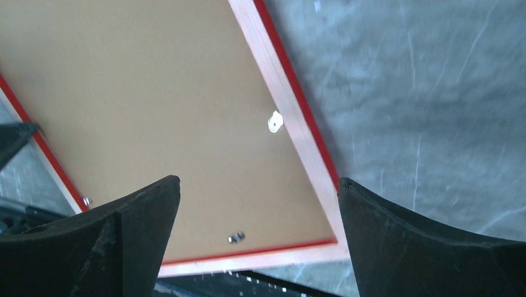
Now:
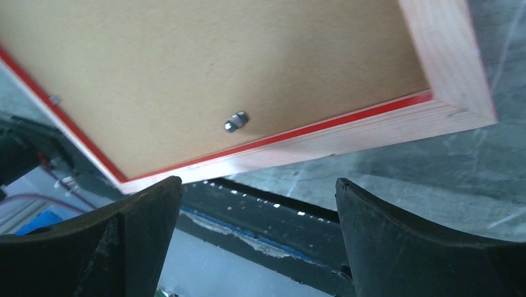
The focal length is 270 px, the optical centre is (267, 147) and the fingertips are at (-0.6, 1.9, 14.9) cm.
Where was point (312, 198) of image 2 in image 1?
[313, 282]
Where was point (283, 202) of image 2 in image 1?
[290, 286]
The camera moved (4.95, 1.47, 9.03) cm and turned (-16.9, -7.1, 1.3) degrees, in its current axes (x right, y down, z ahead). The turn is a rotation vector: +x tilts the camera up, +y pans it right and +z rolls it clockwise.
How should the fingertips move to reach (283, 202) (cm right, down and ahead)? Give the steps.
Match in image 1: (290, 286)
Lens distortion: small
Corrected for the turn = (290, 286) rotated by (16.9, 7.1, -1.3) degrees = (323, 197)
Parallax in x = 323 - 283 = 40 px
Pixels from centre = 323 - 267 = 56 px
Depth = (focal length * move right - pixels from centre * move ahead) / parallax = (270 * 4.95 - 56 * 9.03) / 40 = (1336.5 - 505.68) / 40 = 830.82 / 40 = 20.8 cm
Right of the camera = (x - centre x) * depth / focal length = (283 - 267) * 20.8 / 270 = 1.2 cm
Down from the camera = (y - centre y) * depth / focal length = (202 - 147) * 20.8 / 270 = 4.2 cm
Offset = (right, down, depth) - fingertips = (1.2, 4.2, 20.8) - (-0.6, 1.9, 14.9) = (1.8, 2.3, 5.9) cm
If I closed now, would that point be between the fingertips? no
